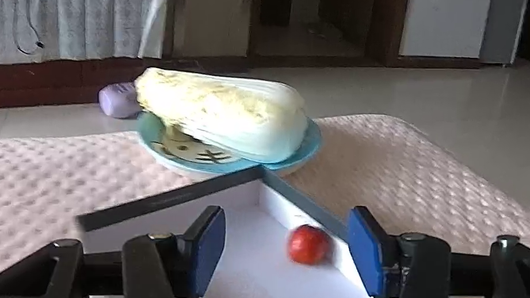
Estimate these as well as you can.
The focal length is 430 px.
Edge to edge, the small red fruit spans 0.034 m.
Looking through the camera, the light blue plate is about 0.417 m away.
Measured from the camera, the small red fruit is 0.316 m away.
